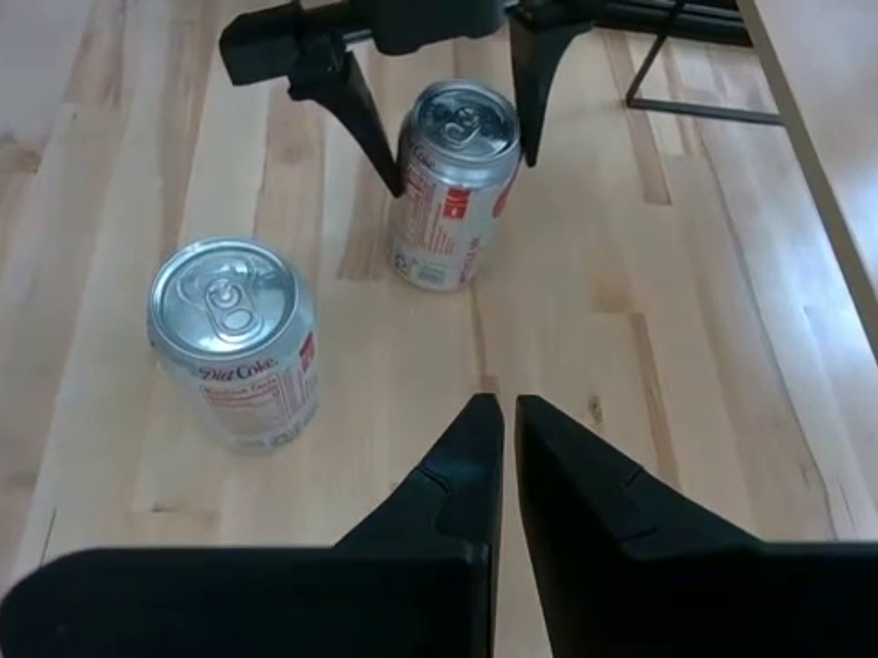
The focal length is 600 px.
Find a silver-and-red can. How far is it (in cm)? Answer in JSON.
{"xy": [452, 183], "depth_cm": 29.0}
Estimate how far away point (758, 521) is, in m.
0.356
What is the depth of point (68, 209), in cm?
36.3
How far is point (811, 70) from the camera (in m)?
0.326
